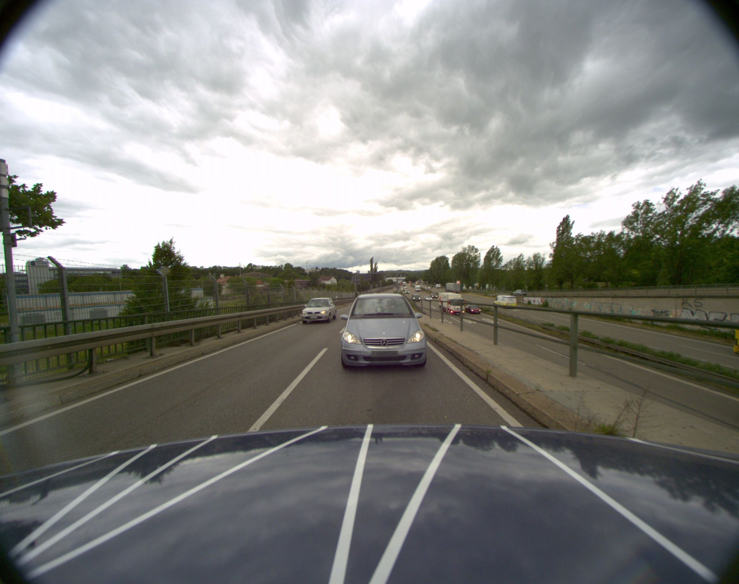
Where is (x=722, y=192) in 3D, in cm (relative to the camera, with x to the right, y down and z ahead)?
(5090, -1477, 3755)

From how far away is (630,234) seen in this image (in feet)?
160

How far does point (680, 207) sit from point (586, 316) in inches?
863

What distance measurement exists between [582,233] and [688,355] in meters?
44.3

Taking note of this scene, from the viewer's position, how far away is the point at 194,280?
9.14 meters

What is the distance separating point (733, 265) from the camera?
99.9 ft

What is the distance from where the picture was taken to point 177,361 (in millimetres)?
6389

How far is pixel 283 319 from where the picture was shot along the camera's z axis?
655 inches

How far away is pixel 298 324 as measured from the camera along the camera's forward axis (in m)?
15.2

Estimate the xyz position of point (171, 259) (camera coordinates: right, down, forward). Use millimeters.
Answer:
(-8411, -1468, 10944)

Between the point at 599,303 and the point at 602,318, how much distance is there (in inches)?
114

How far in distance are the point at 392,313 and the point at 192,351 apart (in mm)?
5899

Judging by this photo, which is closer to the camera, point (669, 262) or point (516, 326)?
point (516, 326)

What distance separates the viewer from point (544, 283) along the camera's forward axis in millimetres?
78894

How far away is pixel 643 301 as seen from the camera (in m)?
33.4

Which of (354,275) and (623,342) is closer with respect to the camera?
(623,342)

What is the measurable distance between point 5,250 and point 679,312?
158 feet

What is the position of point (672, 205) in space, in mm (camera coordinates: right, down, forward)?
(50708, -15065, 43667)

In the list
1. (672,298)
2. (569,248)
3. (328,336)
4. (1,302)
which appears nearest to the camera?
(1,302)

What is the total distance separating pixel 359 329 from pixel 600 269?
6401cm

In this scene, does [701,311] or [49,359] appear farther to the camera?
[701,311]

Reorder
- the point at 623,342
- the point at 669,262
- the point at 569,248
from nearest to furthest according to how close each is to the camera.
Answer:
the point at 623,342 < the point at 669,262 < the point at 569,248

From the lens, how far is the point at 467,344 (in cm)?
726
